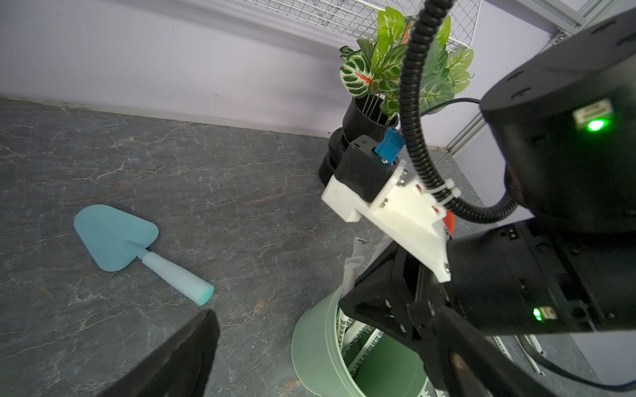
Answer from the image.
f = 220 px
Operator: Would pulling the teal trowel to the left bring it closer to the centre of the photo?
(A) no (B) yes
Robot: (A) no
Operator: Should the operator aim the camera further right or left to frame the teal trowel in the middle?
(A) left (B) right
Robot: (A) left
